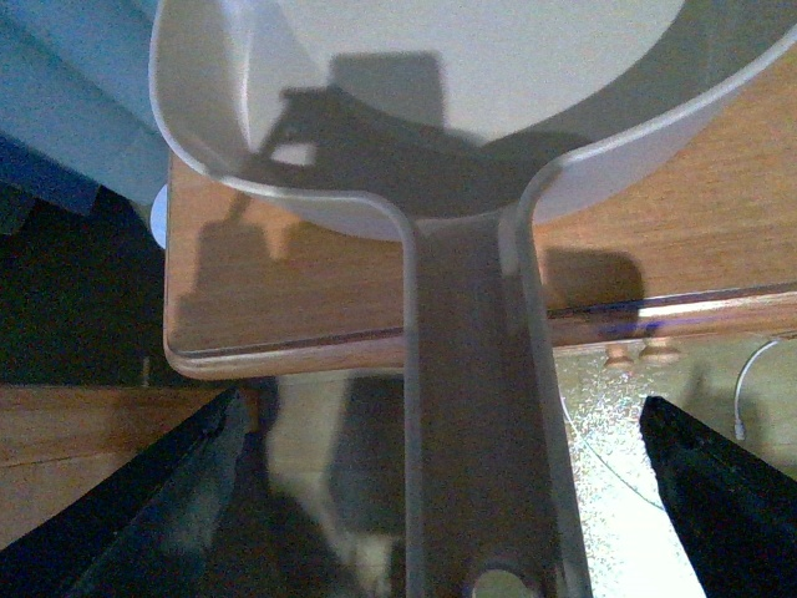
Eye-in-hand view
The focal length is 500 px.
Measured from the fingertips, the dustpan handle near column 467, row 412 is 0.6 cm away.
